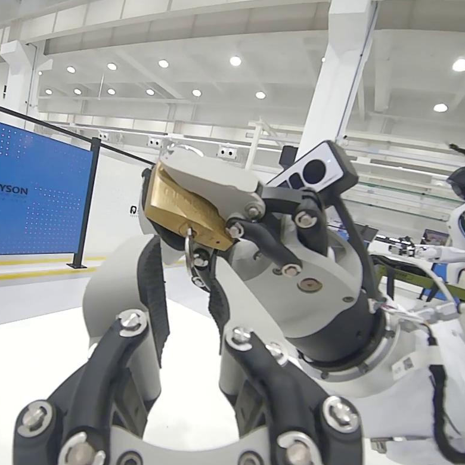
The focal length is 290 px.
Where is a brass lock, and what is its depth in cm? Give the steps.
Location: (171, 206)
Edges: (149, 186), (227, 248)
Size in the image = sqrt((227 - 149)**2 + (248 - 186)**2) = 100 px
Actual size ~ 4.7 cm
Depth = focal length * actual size / size in the image = 290 * 4.7 / 100 = 13.6 cm
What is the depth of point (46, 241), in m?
2.339
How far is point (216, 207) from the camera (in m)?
0.136
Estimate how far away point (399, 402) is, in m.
0.172
